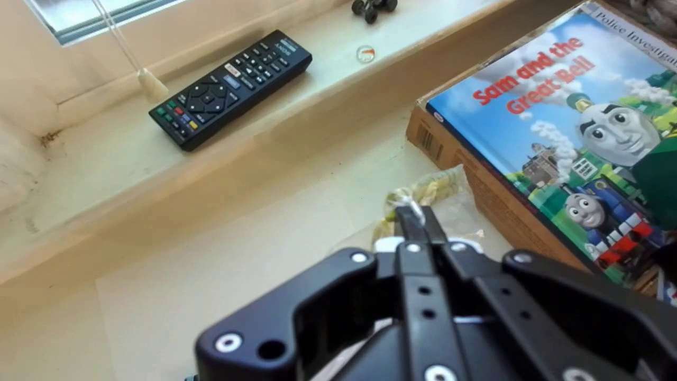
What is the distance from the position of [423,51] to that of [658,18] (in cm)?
22.6

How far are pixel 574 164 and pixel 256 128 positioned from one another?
0.253 meters

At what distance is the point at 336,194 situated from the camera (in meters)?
0.364

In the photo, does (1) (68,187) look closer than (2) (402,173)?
Yes

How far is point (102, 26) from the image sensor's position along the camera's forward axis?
0.285m

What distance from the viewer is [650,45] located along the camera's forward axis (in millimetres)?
368

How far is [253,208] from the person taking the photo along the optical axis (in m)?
0.359

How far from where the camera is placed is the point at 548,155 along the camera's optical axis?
0.307 meters

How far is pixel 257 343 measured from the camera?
0.282ft

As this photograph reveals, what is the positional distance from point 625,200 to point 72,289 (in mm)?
444

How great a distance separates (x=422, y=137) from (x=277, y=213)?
153 mm

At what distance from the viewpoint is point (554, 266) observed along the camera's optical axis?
11.7cm

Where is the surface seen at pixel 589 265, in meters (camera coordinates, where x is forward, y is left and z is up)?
(0.269, -0.172, -0.051)

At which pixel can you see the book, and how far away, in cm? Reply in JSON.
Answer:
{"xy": [566, 143], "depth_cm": 31.2}

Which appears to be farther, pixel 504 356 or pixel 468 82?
pixel 468 82

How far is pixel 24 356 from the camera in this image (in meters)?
0.301

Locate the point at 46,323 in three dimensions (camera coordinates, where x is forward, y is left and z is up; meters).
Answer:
(0.313, 0.237, -0.106)

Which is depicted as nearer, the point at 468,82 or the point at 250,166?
the point at 468,82
